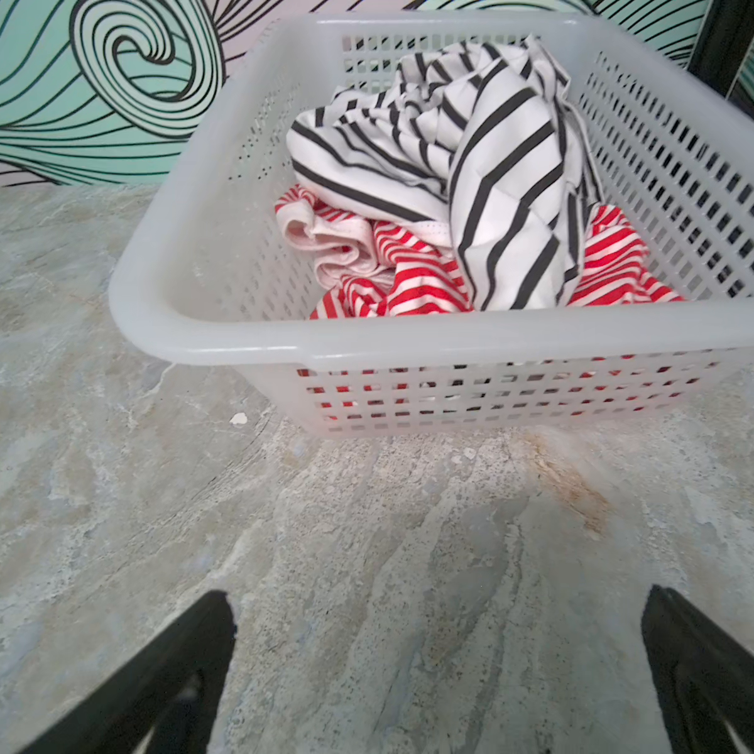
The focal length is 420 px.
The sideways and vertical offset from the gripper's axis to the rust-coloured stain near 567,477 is 6.9 cm right and 4.8 cm down.
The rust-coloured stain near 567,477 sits 13.4 cm from the gripper's fingertips.
